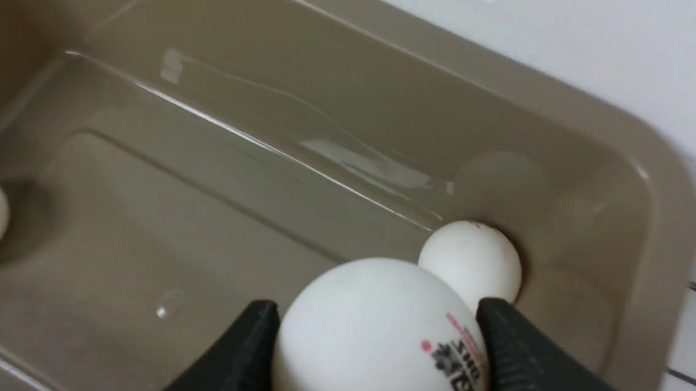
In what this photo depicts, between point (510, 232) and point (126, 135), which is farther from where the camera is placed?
point (126, 135)

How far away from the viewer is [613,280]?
0.171 m

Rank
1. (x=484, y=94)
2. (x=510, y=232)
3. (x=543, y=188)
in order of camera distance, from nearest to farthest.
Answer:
(x=484, y=94) → (x=543, y=188) → (x=510, y=232)

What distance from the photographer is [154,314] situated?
0.242 m

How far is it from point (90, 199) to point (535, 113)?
7.84 inches

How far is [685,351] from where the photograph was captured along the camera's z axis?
24.1 centimetres

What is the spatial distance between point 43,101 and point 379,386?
0.261 meters

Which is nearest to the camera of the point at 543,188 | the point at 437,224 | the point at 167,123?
the point at 543,188

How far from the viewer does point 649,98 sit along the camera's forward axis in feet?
0.575

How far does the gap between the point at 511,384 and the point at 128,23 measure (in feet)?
0.765

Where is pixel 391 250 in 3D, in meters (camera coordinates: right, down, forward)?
(0.020, 0.025, 0.255)

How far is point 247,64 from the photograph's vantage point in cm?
23.8

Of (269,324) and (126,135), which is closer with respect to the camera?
(269,324)

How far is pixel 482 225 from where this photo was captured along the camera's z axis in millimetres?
228

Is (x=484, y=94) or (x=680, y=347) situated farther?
(x=680, y=347)

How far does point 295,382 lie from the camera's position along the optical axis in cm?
9.4

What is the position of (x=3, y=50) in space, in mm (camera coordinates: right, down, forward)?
(-158, -67, 262)

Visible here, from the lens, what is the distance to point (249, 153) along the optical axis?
274mm

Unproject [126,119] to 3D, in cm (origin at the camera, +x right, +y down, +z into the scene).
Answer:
(-10.9, -3.8, 28.0)

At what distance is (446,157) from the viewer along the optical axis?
22.1 cm

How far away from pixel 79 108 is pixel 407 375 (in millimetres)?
252

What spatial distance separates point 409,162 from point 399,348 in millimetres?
155

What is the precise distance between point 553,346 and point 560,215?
0.415ft
